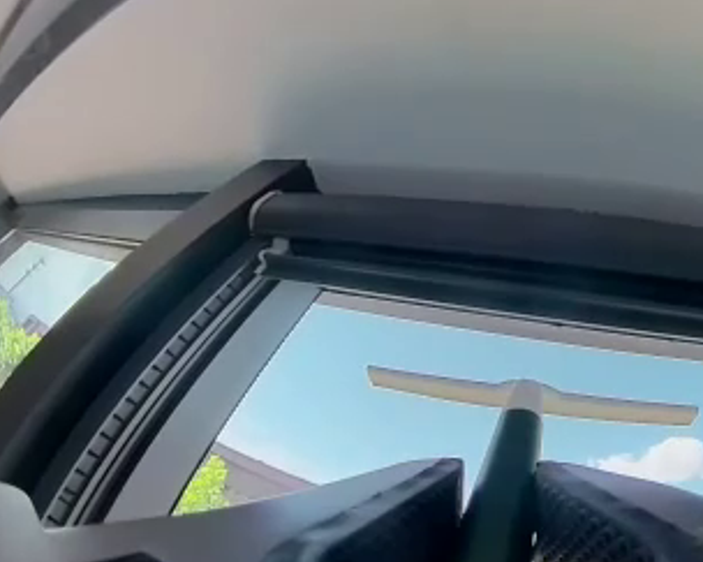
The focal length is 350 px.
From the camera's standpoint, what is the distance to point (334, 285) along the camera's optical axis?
0.301 metres

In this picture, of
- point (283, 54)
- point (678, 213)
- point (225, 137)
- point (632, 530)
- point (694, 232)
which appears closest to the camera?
point (632, 530)

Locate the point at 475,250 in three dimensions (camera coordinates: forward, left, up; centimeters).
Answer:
(24.5, -8.8, 2.3)

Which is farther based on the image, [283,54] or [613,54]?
[283,54]

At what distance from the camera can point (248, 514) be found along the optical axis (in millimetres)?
72

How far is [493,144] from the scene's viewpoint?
302 mm

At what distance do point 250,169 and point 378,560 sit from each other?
1.471 feet

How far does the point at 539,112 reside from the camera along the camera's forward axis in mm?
259

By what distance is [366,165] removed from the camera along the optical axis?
0.395 meters

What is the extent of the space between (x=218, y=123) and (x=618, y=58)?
0.469 metres

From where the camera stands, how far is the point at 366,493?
0.264ft

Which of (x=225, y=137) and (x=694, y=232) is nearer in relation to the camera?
(x=694, y=232)

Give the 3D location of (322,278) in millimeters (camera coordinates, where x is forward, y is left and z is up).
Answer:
(307, 24, 2)

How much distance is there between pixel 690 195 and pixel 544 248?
18.0 centimetres

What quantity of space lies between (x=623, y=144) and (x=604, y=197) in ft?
0.189

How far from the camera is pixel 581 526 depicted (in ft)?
0.201

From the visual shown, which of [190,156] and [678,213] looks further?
[190,156]

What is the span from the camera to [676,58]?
164mm

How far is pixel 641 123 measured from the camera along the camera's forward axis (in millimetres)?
211

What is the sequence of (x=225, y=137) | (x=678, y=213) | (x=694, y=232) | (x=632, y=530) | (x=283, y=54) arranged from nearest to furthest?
(x=632, y=530) < (x=694, y=232) < (x=678, y=213) < (x=283, y=54) < (x=225, y=137)

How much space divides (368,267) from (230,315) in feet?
0.421

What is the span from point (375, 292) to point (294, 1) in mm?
297

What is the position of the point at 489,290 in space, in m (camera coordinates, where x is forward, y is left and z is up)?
(0.229, -0.093, -0.006)
